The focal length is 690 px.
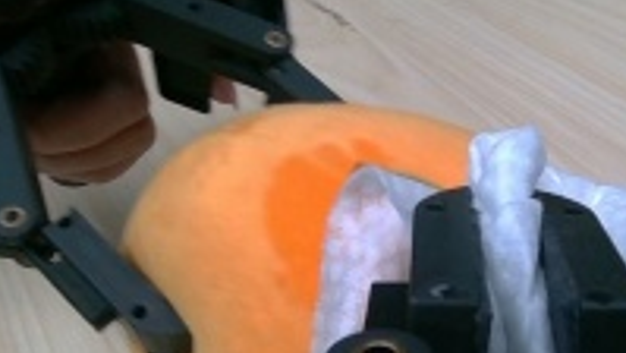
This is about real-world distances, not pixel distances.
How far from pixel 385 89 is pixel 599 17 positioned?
12.4 cm

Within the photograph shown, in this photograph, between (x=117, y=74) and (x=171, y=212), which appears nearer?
(x=171, y=212)

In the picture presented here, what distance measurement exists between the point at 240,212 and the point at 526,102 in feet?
0.67

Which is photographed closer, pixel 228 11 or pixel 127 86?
pixel 228 11

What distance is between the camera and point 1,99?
174 mm

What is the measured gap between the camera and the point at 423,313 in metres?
0.07

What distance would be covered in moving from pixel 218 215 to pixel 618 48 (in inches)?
10.05

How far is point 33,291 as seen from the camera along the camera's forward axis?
29.4cm

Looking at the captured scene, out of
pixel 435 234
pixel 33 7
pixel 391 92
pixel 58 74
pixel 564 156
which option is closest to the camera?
pixel 435 234

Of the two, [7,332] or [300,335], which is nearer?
[300,335]

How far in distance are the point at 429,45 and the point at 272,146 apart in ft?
0.77

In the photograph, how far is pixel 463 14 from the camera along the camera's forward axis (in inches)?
14.96

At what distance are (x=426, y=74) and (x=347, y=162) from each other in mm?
213

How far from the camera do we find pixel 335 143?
0.15 metres

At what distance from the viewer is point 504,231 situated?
95 mm

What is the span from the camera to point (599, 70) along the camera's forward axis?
12.38 inches

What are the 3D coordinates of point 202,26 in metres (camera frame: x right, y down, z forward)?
(-0.028, -0.039, 0.189)

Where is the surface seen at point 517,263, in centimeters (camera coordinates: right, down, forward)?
(2.8, 1.2, 9.0)

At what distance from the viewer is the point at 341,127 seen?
155 mm

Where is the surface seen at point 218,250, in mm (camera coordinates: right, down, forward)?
(-19, 16, 150)

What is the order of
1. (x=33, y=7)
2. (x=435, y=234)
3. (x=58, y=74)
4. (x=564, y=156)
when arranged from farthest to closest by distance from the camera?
(x=564, y=156) > (x=58, y=74) > (x=33, y=7) > (x=435, y=234)

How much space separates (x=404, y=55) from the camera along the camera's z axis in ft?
1.19

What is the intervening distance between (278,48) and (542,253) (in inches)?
4.47
